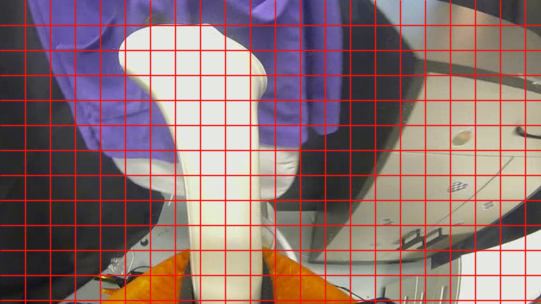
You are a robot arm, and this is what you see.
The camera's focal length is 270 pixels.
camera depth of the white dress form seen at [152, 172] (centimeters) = 40
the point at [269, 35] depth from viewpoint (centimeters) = 24
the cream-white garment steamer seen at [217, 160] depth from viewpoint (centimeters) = 11
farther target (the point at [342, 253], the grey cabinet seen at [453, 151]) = point at [342, 253]
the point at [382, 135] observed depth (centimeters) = 36
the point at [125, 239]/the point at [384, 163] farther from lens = point at [125, 239]
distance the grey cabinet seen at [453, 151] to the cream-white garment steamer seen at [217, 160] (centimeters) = 37
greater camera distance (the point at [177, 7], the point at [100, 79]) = point at [100, 79]
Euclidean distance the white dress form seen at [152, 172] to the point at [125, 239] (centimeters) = 95
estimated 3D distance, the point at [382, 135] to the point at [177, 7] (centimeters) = 32
